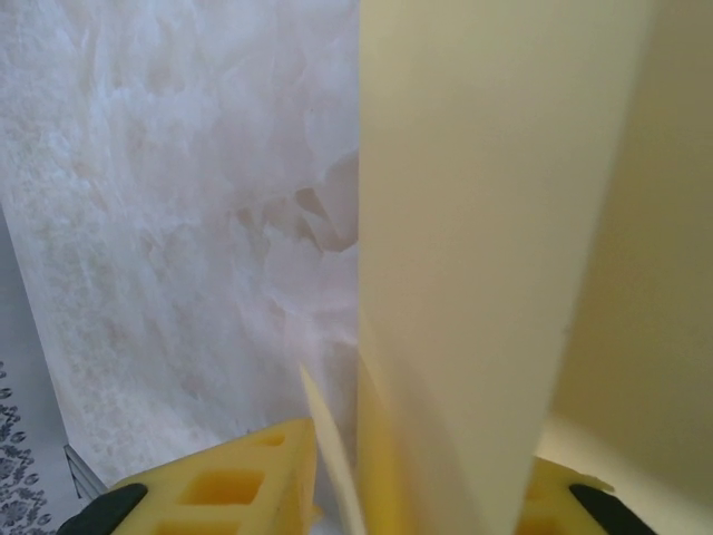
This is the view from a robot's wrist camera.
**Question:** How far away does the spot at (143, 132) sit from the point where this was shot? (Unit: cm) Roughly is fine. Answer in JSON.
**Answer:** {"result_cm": 20}

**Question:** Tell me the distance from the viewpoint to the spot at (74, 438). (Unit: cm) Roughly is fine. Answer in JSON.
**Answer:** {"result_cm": 49}

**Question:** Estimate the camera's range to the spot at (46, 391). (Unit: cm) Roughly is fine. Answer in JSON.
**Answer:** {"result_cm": 52}

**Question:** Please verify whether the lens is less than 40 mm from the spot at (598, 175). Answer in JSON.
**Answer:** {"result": false}

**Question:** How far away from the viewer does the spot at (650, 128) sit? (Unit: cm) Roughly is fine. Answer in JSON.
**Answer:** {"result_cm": 7}

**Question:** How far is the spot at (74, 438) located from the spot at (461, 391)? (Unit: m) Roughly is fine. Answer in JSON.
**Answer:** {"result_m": 0.53}

